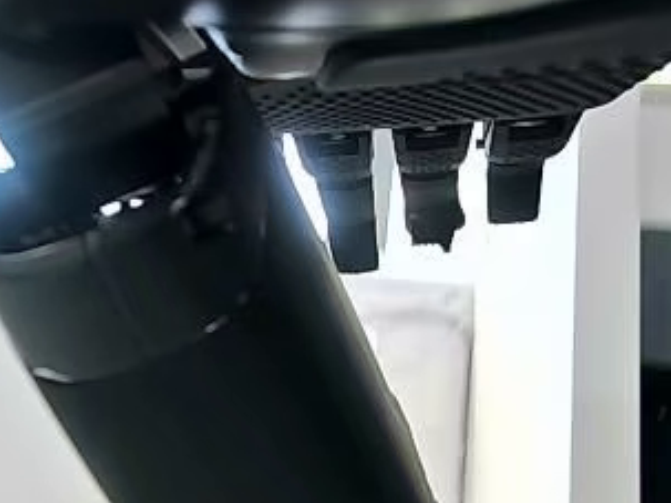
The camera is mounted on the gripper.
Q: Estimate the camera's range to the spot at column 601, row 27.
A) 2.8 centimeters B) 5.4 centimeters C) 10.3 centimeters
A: B)
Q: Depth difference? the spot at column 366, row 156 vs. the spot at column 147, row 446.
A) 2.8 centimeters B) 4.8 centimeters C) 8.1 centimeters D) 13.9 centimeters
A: C)
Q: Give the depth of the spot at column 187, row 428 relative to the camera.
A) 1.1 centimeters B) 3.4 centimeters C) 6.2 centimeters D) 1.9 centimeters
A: C)
